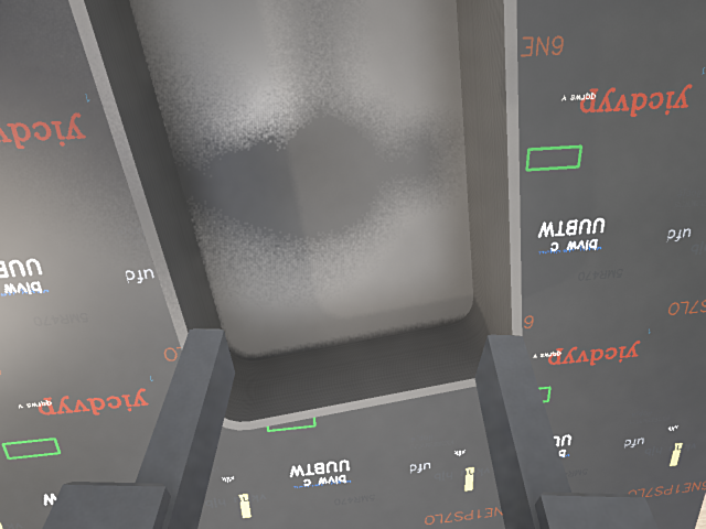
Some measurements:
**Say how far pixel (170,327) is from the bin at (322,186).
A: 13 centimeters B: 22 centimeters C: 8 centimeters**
A: 13 centimeters

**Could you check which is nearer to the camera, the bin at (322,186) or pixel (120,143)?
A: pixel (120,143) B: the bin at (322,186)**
A: pixel (120,143)

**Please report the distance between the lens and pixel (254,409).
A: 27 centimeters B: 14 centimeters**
A: 27 centimeters

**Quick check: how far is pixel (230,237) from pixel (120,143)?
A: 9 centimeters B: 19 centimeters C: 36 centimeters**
A: 9 centimeters

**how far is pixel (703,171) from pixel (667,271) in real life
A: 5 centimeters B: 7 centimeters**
B: 7 centimeters

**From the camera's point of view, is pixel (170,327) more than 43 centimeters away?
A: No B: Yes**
A: No

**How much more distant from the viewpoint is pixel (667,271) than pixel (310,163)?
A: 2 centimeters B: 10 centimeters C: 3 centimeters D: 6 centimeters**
D: 6 centimeters

